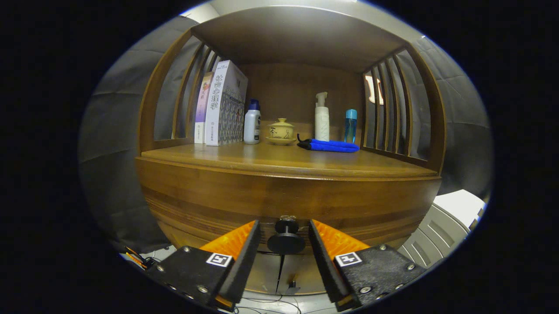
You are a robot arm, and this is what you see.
- Depth-wise, how much farther is the blue cloth located at (329, 145) than the dark drawer knob located at (286, 240)? Measure in mm. Roughly is fine. Just the number.
= 206
- Depth-wise, how much farther is the spot at pixel (215, 142) than the spot at pixel (222, 256)? Measure in mm. Roughly is fine. Just the number.
= 223
- Depth-wise, how much farther is the spot at pixel (304, 172) than the spot at pixel (210, 249)? Measure in mm. Roughly is fine. Just the number.
= 74
- Depth-wise, how much farther is the spot at pixel (353, 127) than the spot at pixel (302, 203)? Measure in mm. Roughly is fine. Just the number.
= 220
- Could you estimate how far the lidded teacup located at (281, 131) is from the camera? Measure in mm. Roughly is fine. Just the number.
= 359
- What's the depth of the spot at pixel (176, 196) in this frame? Measure in mm. Roughly is fine. Just the number.
= 161
